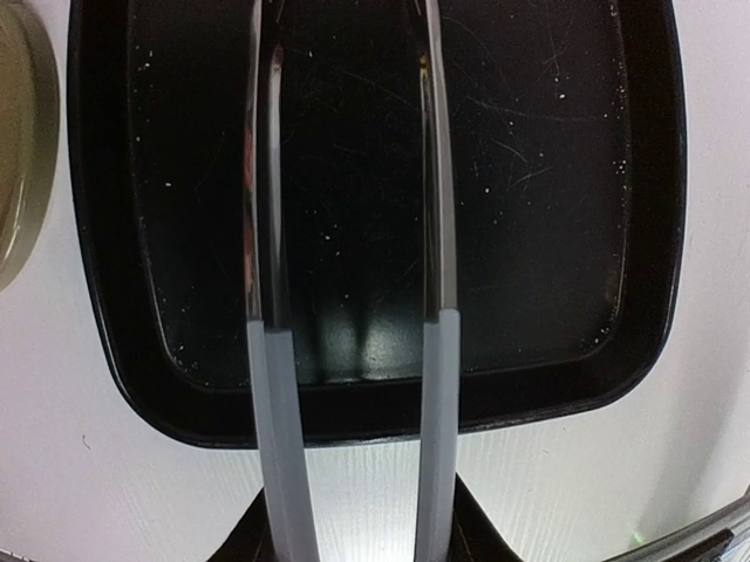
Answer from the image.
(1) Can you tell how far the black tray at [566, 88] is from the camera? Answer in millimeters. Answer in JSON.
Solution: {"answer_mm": 139}
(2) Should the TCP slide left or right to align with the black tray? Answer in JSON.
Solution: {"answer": "right"}
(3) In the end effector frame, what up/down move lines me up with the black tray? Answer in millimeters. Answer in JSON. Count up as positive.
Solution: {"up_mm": 98}
